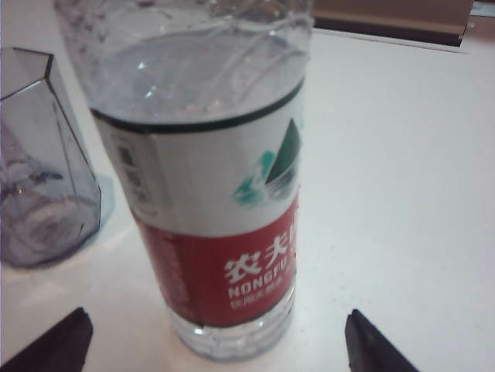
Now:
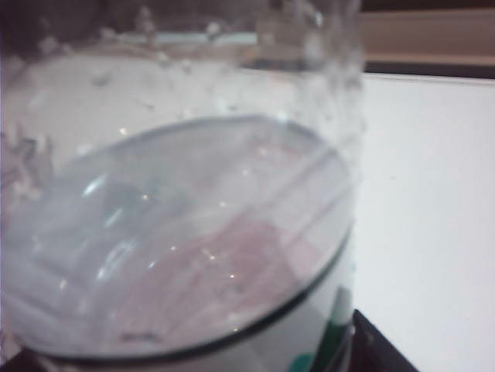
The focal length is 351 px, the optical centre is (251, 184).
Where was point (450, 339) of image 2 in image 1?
[376, 234]
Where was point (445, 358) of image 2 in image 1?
[371, 245]
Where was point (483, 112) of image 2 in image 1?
[431, 74]
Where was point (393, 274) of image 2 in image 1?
[340, 192]
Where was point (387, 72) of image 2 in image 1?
[355, 33]
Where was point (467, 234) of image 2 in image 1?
[401, 166]
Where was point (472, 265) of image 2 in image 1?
[401, 187]
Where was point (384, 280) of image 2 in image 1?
[332, 195]
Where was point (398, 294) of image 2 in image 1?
[342, 205]
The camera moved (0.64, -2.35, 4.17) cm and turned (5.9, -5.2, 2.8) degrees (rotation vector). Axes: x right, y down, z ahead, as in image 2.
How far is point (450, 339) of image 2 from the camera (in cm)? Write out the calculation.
Match in image 1: (376, 234)
Lens distortion: small
With the camera's turn undone = (376, 234) rotated by (-5.9, 5.2, -2.8) degrees = (420, 267)
Shift in y = 267 - 339 = -72 px
Pixels from centre = 267 - 184 = 83 px
Depth = (focal length · move down - pixels from centre · move ahead) / shift = (351 · (-2.35) - 83 · 4.17) / (-72) = (-824.85 - 346.11) / (-72) = -1170.96 / (-72) = 16.3 cm
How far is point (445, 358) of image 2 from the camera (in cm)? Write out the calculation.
Match in image 1: (371, 245)
Lens distortion: small
With the camera's turn undone = (371, 245) rotated by (-5.9, 5.2, -2.8) degrees = (415, 279)
Shift in y = 279 - 358 = -79 px
Pixels from centre = 279 - 184 = 95 px
Depth = (focal length · move down - pixels from centre · move ahead) / shift = (351 · (-2.35) - 95 · 4.17) / (-79) = (-824.85 - 396.15) / (-79) = -1221 / (-79) = 15.5 cm
